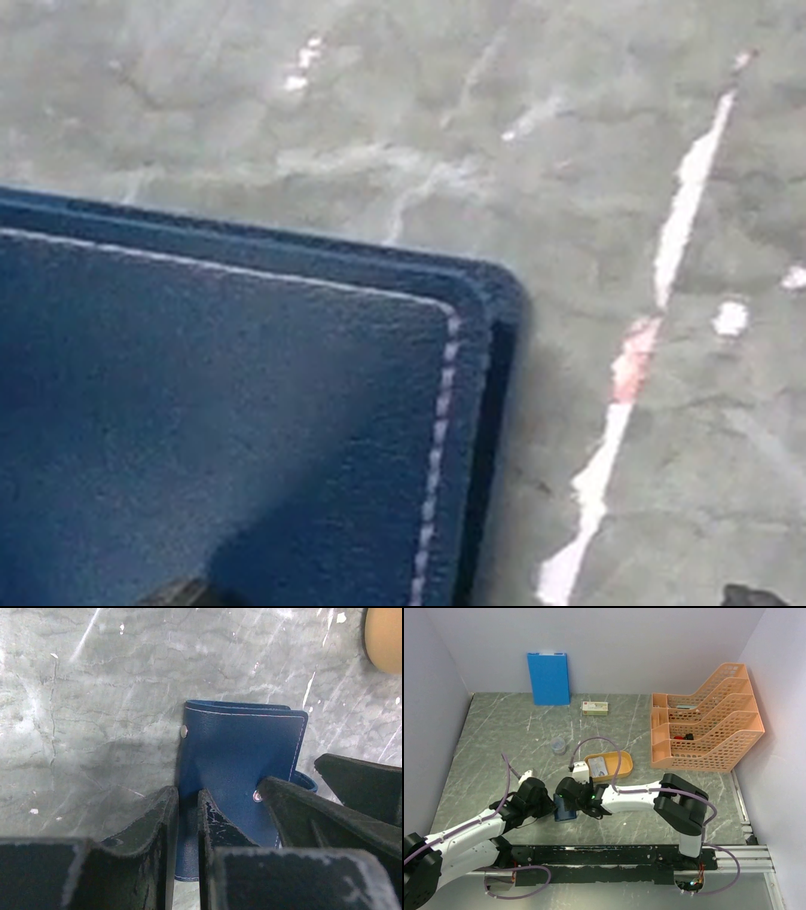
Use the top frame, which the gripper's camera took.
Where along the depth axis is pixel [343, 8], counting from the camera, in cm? 16.3 centimetres.
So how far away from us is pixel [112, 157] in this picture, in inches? 6.7 inches.
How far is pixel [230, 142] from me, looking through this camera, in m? 0.167 metres.
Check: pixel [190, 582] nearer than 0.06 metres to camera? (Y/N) N.
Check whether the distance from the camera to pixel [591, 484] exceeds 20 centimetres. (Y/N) N.
